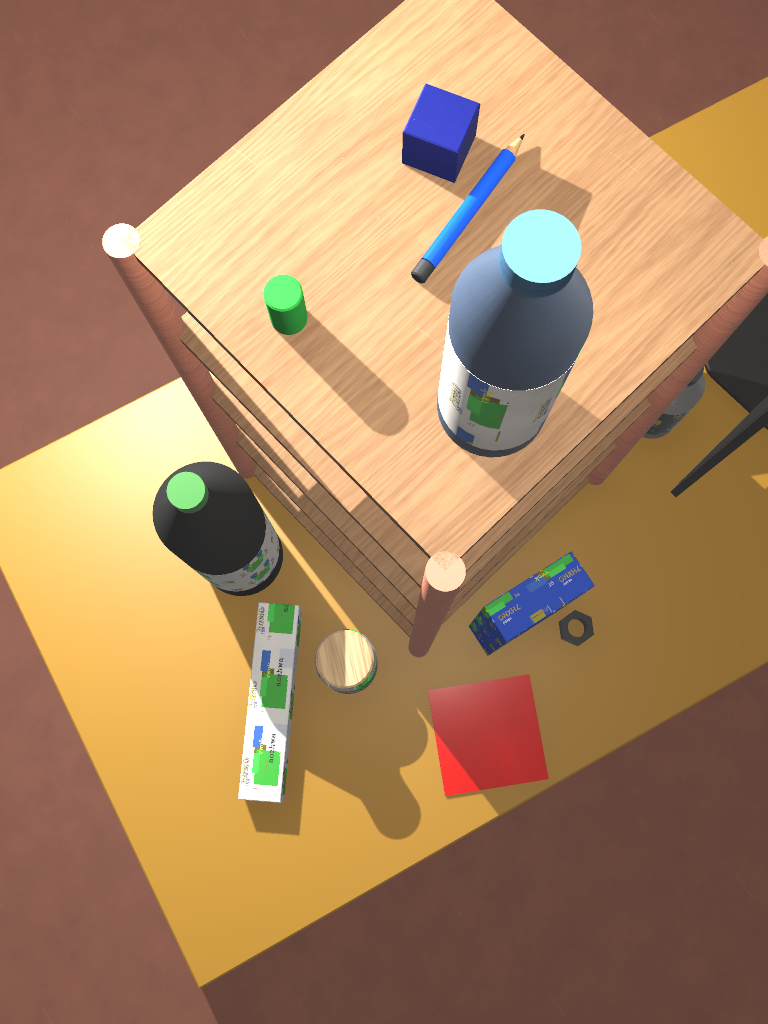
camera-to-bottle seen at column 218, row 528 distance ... 0.839m
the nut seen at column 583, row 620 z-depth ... 1.069m
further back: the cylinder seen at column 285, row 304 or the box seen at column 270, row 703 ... the box
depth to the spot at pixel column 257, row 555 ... 0.947m
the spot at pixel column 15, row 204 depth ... 1.931m
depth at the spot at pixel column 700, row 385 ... 1.016m
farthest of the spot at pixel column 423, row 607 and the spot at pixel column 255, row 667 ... the spot at pixel column 255, row 667
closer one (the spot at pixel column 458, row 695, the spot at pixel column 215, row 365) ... the spot at pixel column 215, row 365
